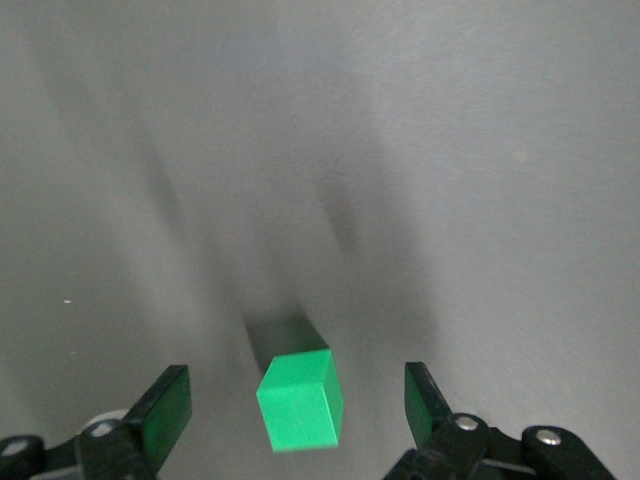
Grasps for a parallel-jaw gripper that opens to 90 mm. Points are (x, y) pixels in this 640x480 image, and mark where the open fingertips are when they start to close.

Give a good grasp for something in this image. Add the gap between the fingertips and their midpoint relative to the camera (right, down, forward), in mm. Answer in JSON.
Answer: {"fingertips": [[255, 385], [358, 396]], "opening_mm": 58, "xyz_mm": [-9, 82, 216]}

